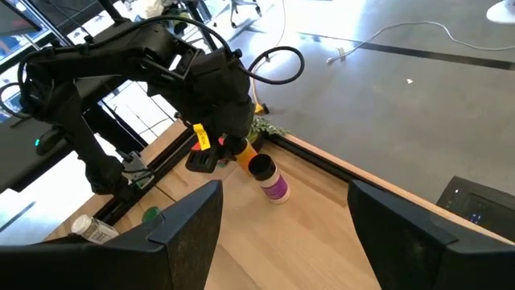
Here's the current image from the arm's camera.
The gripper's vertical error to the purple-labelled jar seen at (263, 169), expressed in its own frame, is 14.9 centimetres down.
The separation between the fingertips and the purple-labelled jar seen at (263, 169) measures 36.3 centimetres.
